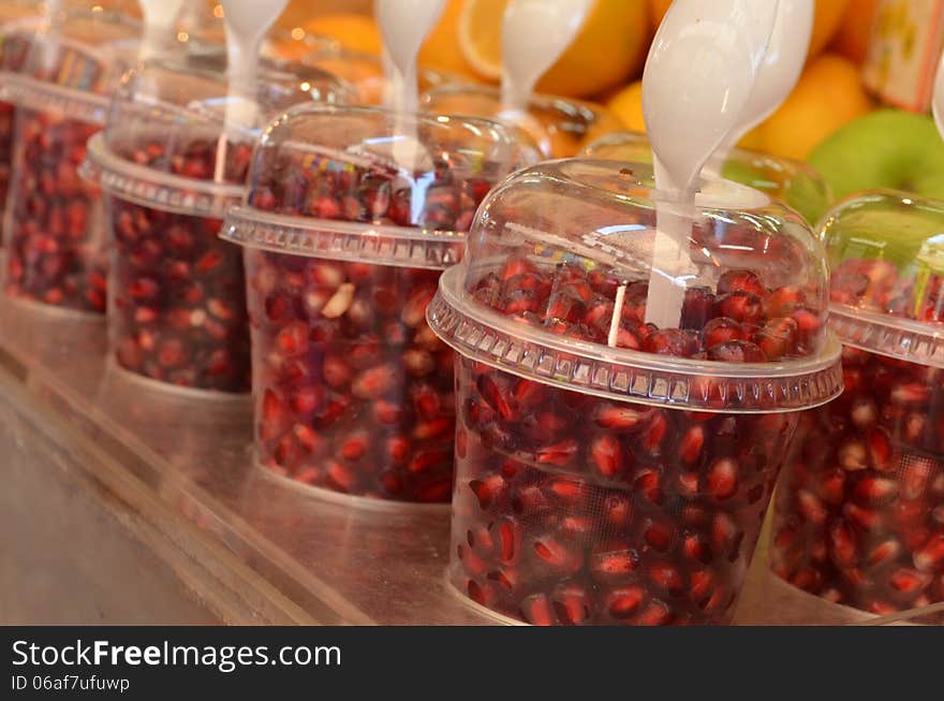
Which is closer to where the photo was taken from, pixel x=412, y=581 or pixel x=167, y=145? pixel x=412, y=581
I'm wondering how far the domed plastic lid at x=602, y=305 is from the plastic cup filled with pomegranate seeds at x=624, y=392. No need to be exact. ~2 cm
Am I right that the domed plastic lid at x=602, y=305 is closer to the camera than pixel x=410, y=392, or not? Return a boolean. true
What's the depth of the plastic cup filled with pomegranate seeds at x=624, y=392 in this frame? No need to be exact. ~49 cm
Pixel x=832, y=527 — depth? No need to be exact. ~56 cm
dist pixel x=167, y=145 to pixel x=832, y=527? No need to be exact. ~25 cm
